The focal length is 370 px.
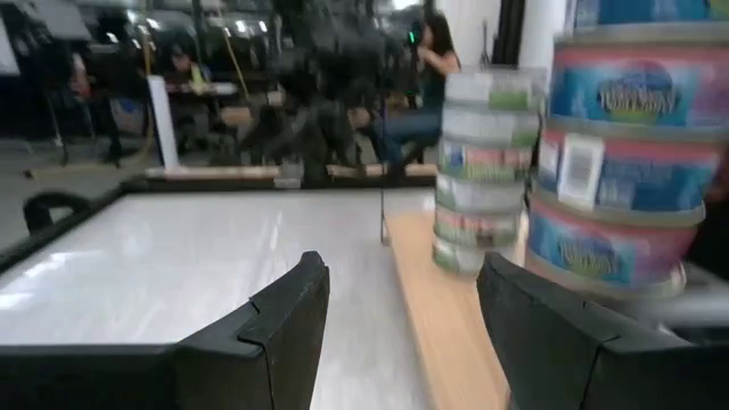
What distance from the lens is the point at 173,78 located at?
4.036 m

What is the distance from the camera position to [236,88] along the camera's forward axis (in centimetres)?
423.7

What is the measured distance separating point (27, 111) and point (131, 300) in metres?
5.025

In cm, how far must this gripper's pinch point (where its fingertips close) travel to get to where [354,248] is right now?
41.0

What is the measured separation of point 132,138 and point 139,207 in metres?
4.266

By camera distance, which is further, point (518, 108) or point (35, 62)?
point (35, 62)

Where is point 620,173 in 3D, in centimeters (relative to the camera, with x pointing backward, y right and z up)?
(-17.7, 12.2, 1.7)

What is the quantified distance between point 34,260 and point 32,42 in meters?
4.761

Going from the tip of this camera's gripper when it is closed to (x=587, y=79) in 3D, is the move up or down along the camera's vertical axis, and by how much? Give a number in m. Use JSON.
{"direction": "up", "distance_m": 0.082}

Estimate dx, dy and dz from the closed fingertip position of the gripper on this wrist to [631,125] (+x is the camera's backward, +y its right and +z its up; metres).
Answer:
(-0.060, 0.112, 0.058)

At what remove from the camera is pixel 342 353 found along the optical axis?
0.330m

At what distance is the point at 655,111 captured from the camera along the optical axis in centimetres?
16.4

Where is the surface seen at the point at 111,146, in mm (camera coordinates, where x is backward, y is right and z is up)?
(-4120, -2898, 706)

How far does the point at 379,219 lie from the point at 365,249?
0.374 feet

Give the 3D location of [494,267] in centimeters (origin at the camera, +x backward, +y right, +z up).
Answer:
(-9.2, 3.2, -1.5)

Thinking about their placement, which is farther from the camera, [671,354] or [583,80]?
[583,80]

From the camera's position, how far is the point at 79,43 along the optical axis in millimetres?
3793

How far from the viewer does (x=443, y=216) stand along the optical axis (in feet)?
1.184

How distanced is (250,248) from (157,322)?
0.165 meters

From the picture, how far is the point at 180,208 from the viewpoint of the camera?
639mm

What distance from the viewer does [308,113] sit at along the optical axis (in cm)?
45.3

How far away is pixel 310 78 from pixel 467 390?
1.248 feet

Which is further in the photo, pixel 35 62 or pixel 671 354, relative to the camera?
pixel 35 62

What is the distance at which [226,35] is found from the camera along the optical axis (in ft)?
13.307

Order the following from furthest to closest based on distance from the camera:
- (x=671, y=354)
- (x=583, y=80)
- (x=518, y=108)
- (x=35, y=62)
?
(x=35, y=62) → (x=518, y=108) → (x=583, y=80) → (x=671, y=354)

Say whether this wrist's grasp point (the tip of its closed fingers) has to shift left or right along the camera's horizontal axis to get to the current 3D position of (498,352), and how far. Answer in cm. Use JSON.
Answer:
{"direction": "right", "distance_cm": 2.3}

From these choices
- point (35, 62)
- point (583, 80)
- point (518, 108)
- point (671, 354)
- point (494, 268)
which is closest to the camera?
point (671, 354)
